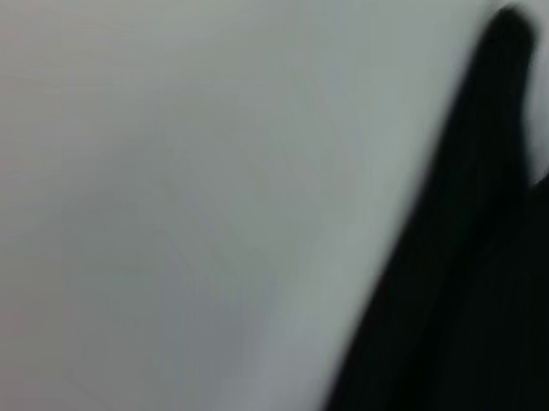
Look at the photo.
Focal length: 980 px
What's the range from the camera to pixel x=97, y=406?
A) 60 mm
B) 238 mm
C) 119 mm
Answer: C
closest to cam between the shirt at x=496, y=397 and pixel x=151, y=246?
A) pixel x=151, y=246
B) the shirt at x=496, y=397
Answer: A
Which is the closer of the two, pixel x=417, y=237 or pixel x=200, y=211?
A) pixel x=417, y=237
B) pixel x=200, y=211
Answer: B
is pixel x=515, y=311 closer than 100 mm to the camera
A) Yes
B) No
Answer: B
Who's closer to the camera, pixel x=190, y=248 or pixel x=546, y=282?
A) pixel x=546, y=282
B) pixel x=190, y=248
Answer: B
